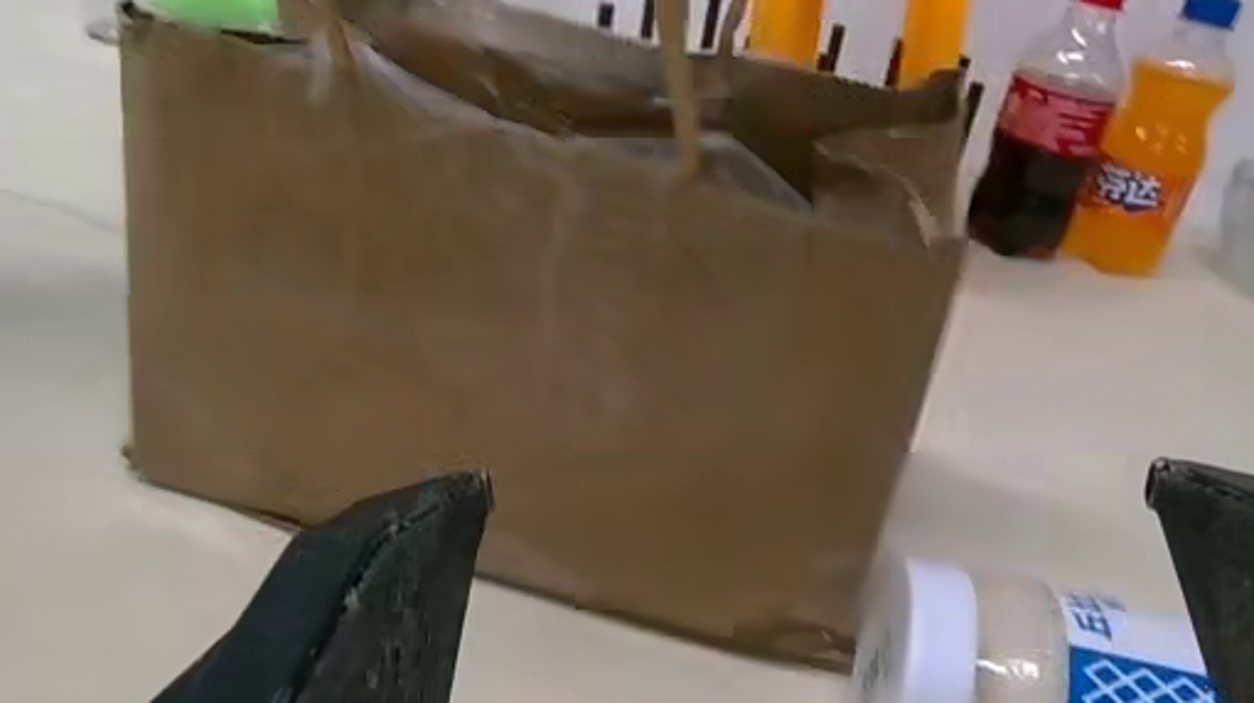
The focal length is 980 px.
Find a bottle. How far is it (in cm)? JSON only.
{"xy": [1134, 197], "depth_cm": 54.6}
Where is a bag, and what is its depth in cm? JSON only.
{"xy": [424, 251], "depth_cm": 22.6}
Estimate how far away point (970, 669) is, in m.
0.20
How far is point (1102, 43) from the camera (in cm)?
51.7
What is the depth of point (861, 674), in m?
0.24
